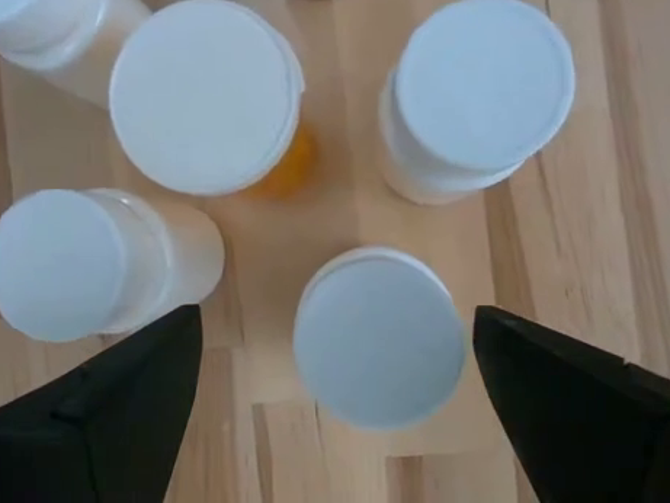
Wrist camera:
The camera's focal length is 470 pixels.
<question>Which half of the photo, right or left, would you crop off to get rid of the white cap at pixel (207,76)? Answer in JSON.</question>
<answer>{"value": "left"}</answer>
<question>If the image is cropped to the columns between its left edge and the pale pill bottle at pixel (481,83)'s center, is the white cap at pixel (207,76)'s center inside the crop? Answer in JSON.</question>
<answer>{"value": "yes"}</answer>
